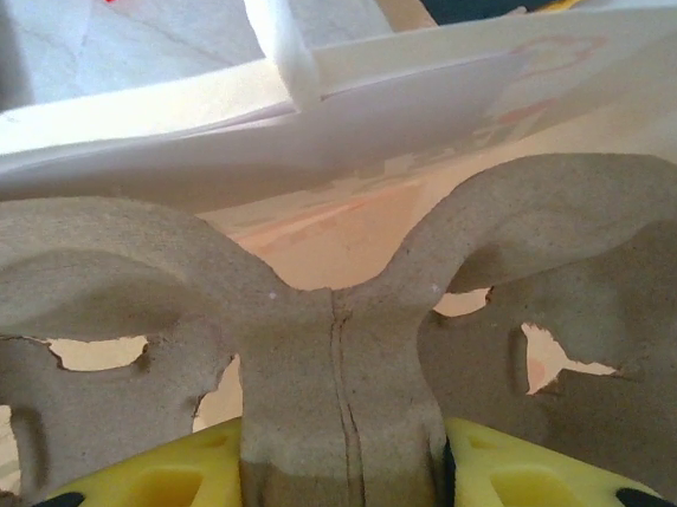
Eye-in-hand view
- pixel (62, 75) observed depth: 0.351 metres
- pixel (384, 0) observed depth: 0.351 metres
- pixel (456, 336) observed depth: 0.117 metres
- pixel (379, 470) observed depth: 0.067 metres
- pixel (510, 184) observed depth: 0.081 metres
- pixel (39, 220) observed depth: 0.069 metres
